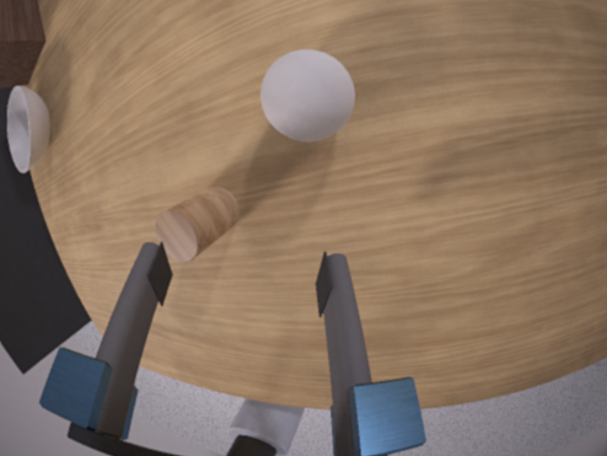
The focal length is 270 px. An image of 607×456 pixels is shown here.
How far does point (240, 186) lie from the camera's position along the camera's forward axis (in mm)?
162

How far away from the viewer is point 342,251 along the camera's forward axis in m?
0.16

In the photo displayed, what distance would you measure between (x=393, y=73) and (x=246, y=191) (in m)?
0.11

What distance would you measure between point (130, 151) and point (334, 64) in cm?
16.9

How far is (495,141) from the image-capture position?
11.5cm

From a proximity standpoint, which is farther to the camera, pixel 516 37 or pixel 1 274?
pixel 1 274

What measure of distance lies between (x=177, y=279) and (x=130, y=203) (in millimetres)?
78

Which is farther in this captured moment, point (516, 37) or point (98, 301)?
point (98, 301)

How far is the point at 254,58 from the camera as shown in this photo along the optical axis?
128mm

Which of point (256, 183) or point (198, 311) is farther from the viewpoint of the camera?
point (198, 311)

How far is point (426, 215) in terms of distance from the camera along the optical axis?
14.1 cm

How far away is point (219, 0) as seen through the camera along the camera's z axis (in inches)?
4.56

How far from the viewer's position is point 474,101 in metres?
0.11

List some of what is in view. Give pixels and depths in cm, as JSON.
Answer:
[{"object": "ball", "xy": [307, 95], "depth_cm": 9.3}, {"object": "bin", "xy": [21, 49], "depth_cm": 12.8}, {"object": "bowl", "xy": [21, 129], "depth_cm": 18.6}, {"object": "cylinder", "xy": [197, 223], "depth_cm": 12.8}]

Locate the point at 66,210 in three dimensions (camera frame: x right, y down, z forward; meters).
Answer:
(-0.282, -0.015, 0.234)

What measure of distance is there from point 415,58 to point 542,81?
0.08 m

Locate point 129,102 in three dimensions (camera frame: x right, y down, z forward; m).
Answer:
(-0.130, -0.094, 0.158)

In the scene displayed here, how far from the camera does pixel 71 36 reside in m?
0.14
